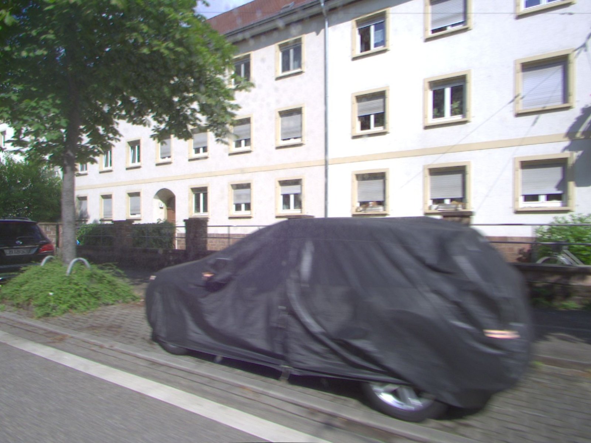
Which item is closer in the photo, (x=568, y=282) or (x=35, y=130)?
(x=568, y=282)

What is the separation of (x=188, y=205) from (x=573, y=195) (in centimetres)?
1604

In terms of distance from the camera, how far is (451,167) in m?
13.2

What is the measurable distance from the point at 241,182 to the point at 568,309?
44.7 feet

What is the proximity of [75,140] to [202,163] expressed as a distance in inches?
446

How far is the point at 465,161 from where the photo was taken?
1286 centimetres

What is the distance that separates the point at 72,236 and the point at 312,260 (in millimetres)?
6190

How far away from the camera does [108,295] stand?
7.10 meters

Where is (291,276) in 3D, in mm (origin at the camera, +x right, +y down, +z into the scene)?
(-39, 521, 3566)

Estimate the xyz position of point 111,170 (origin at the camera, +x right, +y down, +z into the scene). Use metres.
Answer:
(-11.71, -3.15, 22.39)

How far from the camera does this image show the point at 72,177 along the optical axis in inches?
290

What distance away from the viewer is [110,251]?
1280 cm

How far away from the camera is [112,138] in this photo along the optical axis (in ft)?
33.1

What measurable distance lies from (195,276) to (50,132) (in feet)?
16.8

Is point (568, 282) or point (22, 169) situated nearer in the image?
point (568, 282)

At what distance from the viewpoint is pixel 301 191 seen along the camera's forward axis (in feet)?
52.7

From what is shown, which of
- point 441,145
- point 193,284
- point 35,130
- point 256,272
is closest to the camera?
point 256,272

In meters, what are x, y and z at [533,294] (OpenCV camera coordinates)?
(4.21, 1.26, 6.72)

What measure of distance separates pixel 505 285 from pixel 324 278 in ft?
4.80

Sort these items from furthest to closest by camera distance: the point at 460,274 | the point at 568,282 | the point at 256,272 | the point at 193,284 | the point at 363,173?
1. the point at 363,173
2. the point at 568,282
3. the point at 193,284
4. the point at 256,272
5. the point at 460,274

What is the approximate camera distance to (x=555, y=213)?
38.3 ft

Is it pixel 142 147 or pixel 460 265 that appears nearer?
pixel 460 265

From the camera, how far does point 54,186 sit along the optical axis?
2287 cm
